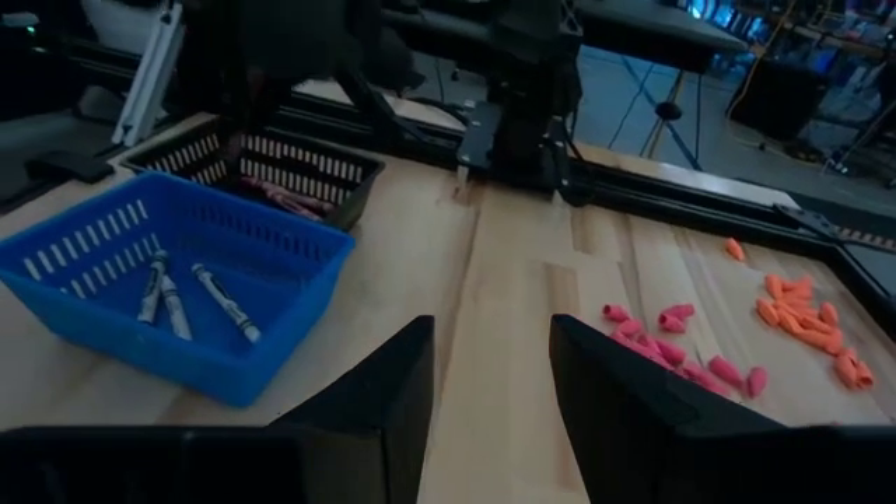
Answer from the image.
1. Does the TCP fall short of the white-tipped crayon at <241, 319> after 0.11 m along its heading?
Yes.
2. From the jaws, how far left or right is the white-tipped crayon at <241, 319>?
About 0.140 m to the left, I think.
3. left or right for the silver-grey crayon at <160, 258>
From what I can see, left.
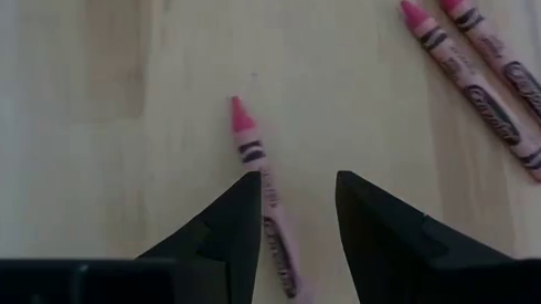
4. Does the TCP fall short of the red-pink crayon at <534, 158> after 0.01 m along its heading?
Yes.
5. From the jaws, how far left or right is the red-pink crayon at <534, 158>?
About 0.092 m to the right, I think.
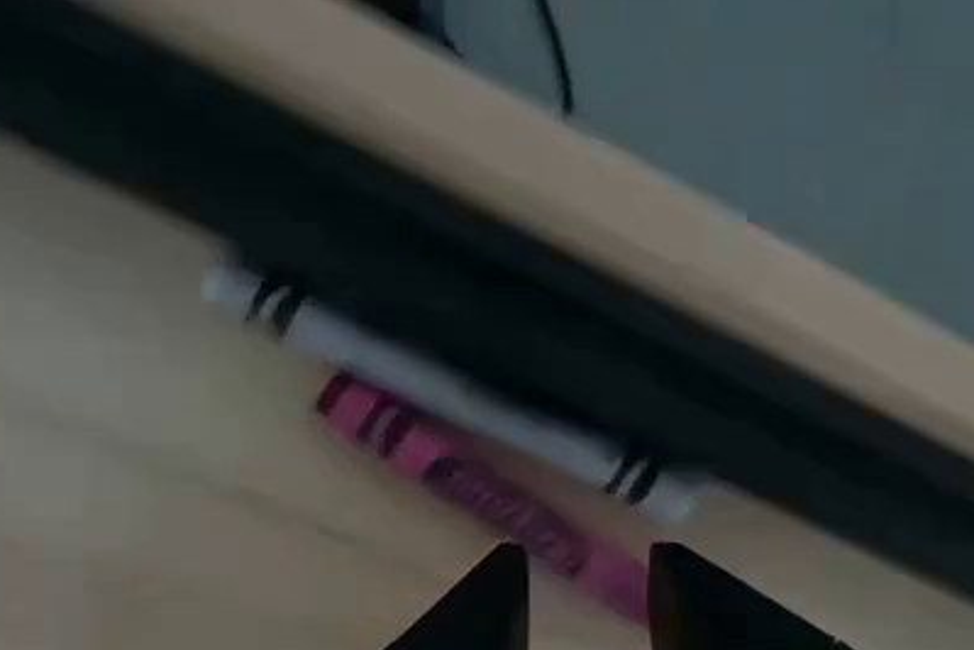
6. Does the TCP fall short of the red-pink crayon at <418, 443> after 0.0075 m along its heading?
Yes.
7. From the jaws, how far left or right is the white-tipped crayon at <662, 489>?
About 0.012 m to the right, I think.
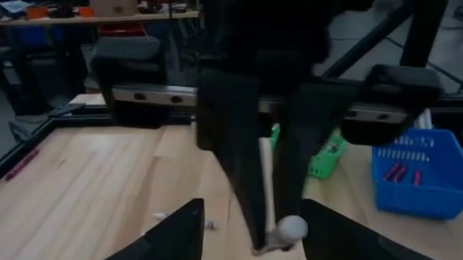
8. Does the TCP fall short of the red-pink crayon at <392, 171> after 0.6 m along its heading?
No.
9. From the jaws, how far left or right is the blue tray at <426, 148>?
About 0.293 m to the right, I think.
